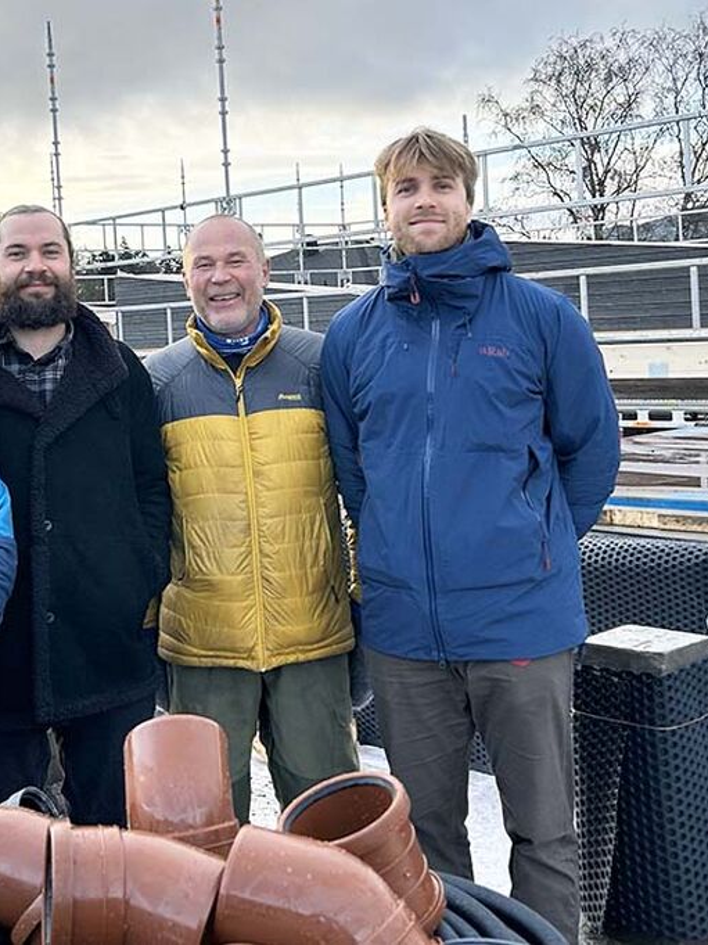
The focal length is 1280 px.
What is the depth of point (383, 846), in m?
2.078
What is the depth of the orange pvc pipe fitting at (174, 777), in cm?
214.5
